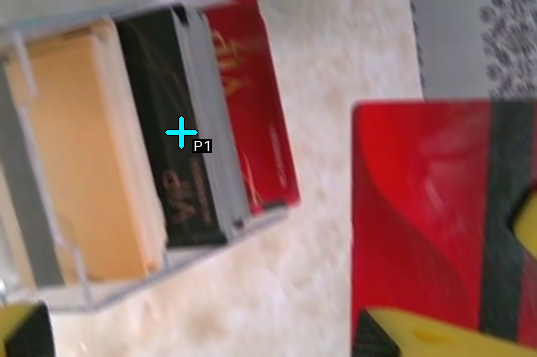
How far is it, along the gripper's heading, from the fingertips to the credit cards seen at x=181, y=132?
10.8 centimeters
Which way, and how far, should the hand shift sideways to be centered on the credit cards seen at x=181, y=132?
0.8 centimeters left
